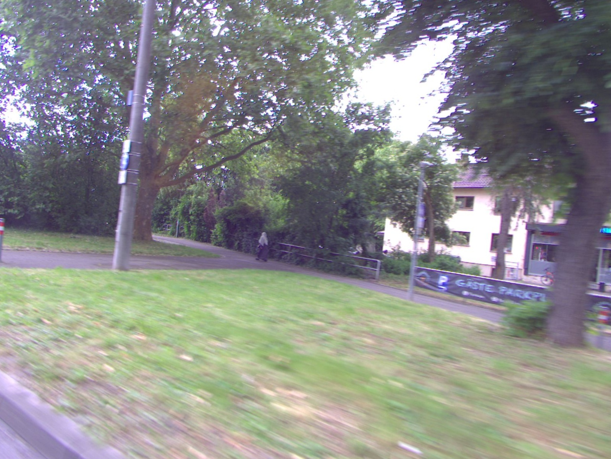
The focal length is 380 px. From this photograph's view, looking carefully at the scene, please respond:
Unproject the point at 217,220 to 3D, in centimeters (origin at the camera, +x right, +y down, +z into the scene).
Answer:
(-700, -64, 2992)

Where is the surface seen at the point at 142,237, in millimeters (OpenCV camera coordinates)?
(-8157, 393, 18774)

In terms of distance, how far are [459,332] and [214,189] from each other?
2987cm

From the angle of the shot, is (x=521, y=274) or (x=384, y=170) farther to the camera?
(x=521, y=274)

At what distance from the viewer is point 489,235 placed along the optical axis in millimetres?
29297

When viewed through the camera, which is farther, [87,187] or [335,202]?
[87,187]

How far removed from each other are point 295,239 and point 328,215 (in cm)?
515

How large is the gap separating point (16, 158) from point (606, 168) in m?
21.9

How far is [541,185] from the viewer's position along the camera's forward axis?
25.7ft

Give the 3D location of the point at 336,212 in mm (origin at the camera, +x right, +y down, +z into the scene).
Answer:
(1719, -905, 21050)

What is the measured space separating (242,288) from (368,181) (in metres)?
13.8

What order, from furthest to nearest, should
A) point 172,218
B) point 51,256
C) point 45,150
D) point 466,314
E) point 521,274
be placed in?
point 172,218 → point 521,274 → point 45,150 → point 51,256 → point 466,314

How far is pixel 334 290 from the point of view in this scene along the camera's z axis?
10.4 meters

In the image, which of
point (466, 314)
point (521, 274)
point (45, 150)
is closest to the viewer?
point (466, 314)

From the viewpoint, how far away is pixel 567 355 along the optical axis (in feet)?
20.2

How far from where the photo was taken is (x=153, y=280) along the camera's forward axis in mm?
8110

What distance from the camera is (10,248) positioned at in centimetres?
1135

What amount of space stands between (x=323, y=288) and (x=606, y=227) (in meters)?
6.56

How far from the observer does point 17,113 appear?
17904 mm

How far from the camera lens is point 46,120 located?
1901 cm

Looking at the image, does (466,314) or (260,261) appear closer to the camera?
(466,314)

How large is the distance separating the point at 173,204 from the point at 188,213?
5.78 feet

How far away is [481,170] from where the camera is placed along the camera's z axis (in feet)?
31.4
